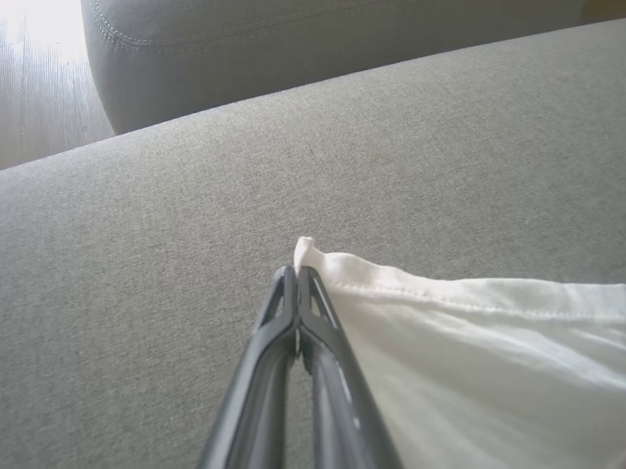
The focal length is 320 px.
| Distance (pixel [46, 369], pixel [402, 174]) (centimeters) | 18 |
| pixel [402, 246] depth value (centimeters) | 14 |
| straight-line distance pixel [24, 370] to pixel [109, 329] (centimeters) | 4 |
